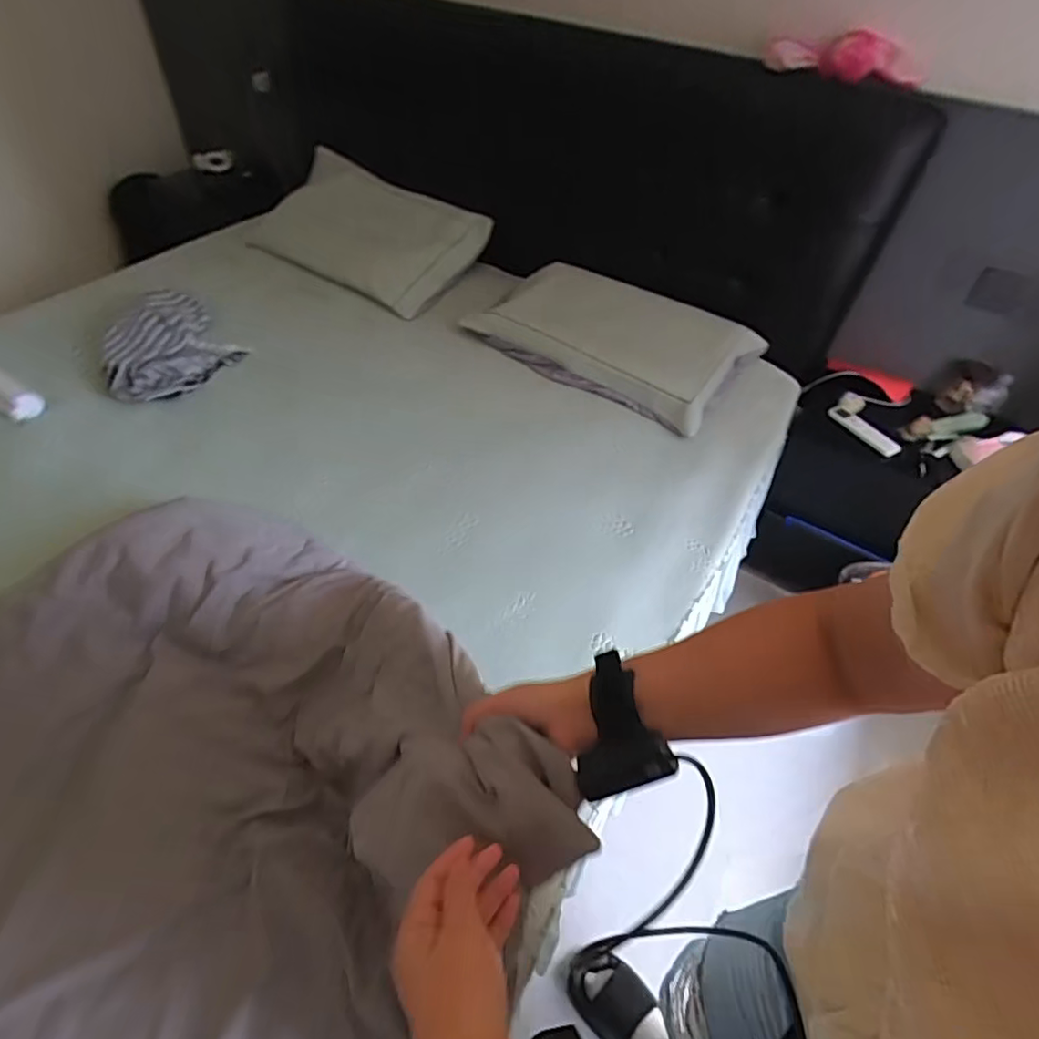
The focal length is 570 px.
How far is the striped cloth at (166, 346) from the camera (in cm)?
127.3
